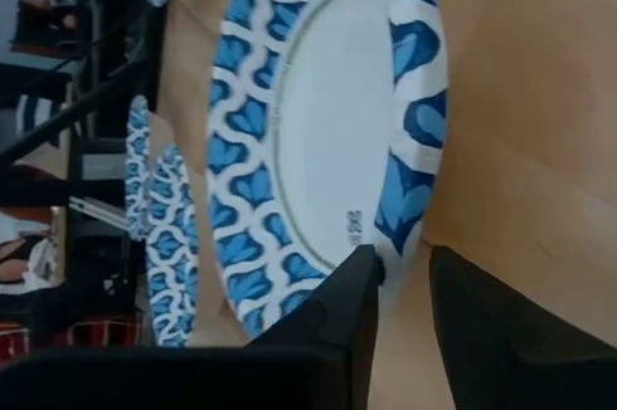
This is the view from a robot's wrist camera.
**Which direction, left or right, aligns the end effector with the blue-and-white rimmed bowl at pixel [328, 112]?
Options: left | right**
left

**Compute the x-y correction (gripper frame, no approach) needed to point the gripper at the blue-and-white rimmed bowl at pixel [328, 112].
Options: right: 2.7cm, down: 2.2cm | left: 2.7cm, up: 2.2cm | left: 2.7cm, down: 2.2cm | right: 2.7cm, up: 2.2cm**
left: 2.7cm, up: 2.2cm

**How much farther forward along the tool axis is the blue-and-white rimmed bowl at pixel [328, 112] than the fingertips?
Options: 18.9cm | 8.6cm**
8.6cm

